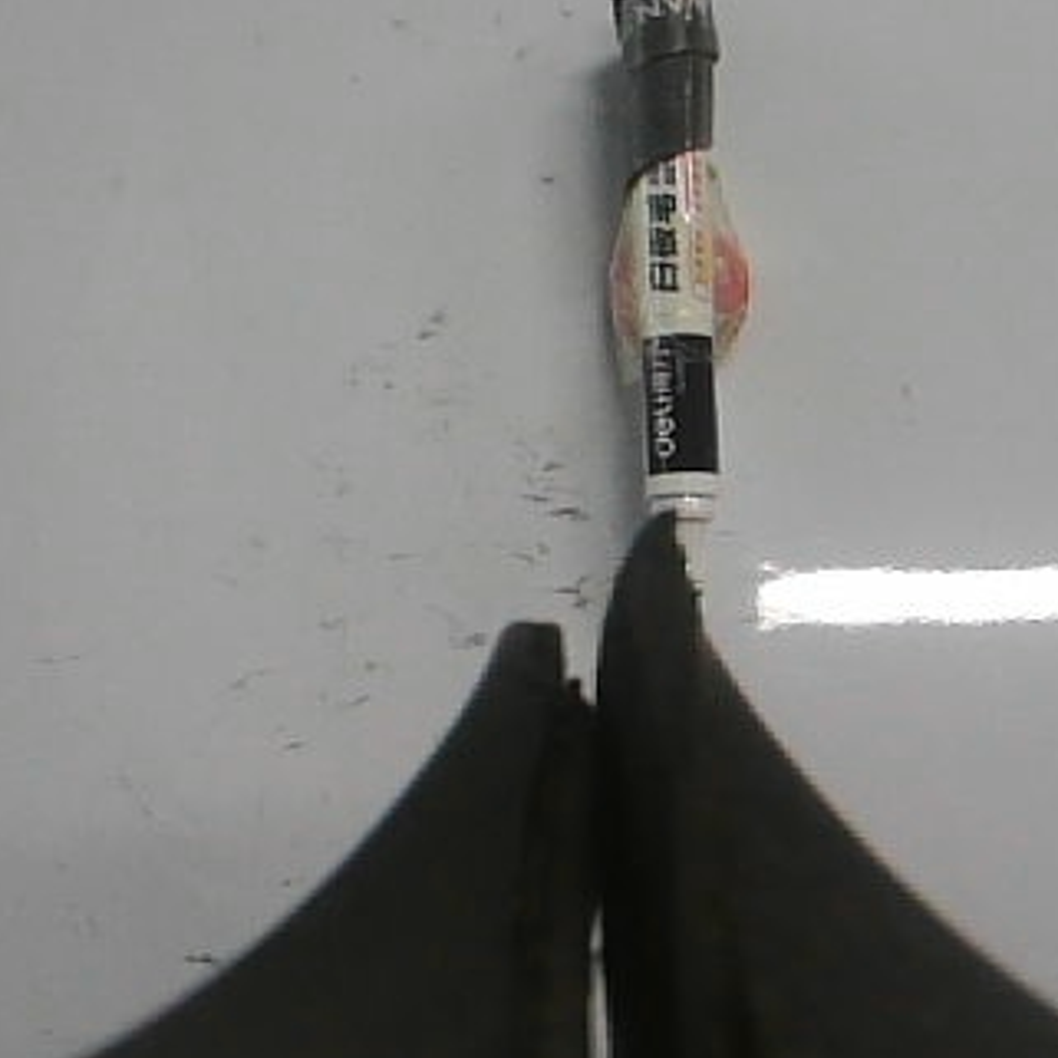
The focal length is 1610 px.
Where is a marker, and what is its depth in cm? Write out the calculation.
Pixel: (667, 252)
Opposite edges: (614, 265), (739, 265)
Span in pixels = 739 - 614 = 125 px
Physical span ≈ 2.6 cm
Distance = focal length × physical span / span in pixels = 1610 × 2.6 / 125 = 33.5 cm
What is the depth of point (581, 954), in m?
0.092
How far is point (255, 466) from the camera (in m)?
0.340
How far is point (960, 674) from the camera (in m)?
0.328
